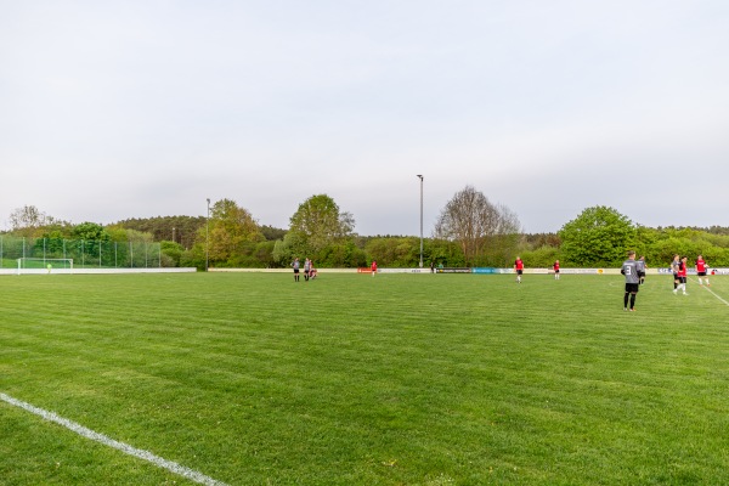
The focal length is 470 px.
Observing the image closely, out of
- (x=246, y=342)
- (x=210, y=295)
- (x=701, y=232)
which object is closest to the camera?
(x=246, y=342)

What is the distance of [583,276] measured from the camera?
4728 cm

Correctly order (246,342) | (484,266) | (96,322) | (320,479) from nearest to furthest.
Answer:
(320,479) < (246,342) < (96,322) < (484,266)

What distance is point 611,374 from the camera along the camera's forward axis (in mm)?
6828

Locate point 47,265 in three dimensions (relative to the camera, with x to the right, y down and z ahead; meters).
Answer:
(-33.67, 2.39, 49.66)

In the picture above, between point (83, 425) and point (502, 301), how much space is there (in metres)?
15.7

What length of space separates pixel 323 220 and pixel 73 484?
71.2m

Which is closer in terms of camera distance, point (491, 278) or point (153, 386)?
point (153, 386)

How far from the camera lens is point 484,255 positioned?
6291 centimetres

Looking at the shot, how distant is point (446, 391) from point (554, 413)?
1332 mm

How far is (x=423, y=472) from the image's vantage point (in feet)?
12.5

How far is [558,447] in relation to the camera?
4.27m

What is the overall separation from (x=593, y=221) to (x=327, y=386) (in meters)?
67.9

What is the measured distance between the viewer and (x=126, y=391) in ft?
20.0

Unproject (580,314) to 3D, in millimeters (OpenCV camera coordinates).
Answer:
(6576, 2167, 14234)

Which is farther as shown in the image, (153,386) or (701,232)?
(701,232)

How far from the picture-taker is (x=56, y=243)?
50.7 meters

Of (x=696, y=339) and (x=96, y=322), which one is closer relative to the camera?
(x=696, y=339)

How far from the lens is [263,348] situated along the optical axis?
8.87m

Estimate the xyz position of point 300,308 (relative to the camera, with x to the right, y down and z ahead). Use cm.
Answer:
(-216, 220, 1580)

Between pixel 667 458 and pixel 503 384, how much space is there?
240 cm

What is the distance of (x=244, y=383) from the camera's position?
645 centimetres

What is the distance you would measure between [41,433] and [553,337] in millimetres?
9031
